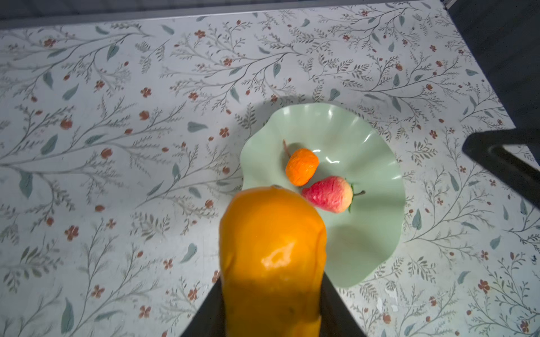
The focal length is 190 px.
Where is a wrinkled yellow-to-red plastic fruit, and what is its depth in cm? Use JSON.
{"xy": [272, 230], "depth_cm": 6.8}
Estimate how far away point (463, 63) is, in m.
0.433
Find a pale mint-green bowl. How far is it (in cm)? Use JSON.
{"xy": [317, 127], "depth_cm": 29.0}
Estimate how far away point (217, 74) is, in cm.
33.8
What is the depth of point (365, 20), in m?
0.426
